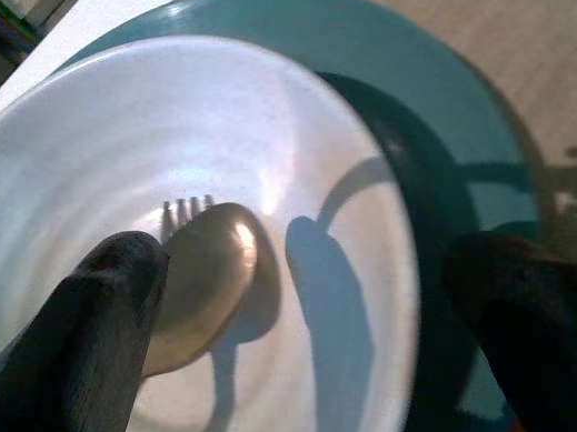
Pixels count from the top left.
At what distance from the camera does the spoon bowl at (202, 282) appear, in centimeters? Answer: 13.4cm.
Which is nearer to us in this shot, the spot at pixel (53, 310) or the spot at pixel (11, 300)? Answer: The spot at pixel (53, 310).
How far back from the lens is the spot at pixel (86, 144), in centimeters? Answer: 14.6cm.
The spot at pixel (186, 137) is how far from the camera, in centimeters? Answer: 14.6cm.
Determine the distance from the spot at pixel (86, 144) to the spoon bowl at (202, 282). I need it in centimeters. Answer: 6.1cm.
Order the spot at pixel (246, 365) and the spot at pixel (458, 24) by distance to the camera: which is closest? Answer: The spot at pixel (246, 365).
